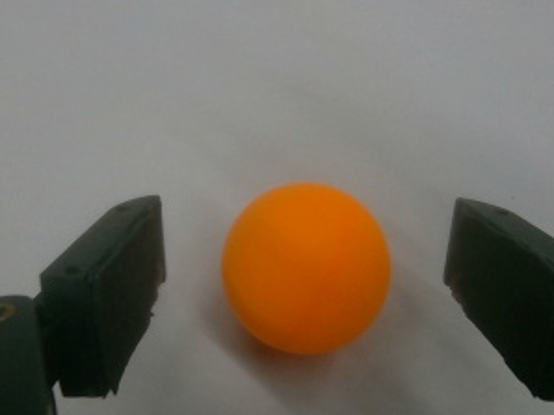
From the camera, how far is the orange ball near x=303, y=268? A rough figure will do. 4 in
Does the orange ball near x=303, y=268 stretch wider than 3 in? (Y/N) N
